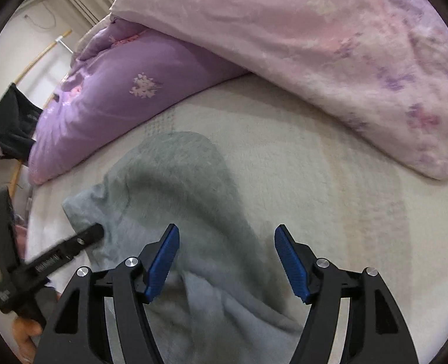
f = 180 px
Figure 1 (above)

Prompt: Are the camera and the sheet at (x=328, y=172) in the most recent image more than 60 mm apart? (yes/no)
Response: yes

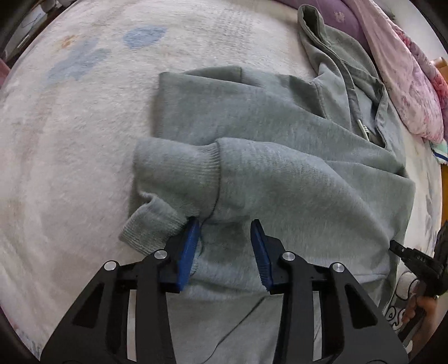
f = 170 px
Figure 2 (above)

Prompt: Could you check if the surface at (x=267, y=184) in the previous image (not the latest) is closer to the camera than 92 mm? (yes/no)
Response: no

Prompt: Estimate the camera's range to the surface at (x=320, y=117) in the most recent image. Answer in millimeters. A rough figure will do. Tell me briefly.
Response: Roughly 149 mm.

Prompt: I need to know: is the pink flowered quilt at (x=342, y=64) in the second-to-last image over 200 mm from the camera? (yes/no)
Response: no

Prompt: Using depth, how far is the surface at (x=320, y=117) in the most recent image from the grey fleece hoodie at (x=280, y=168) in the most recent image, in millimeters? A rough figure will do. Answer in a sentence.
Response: It comes to 96 mm.

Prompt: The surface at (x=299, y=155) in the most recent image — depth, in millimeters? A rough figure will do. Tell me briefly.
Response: Roughly 114 mm.

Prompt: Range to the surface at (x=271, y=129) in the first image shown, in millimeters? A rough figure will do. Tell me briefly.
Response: 164 mm.

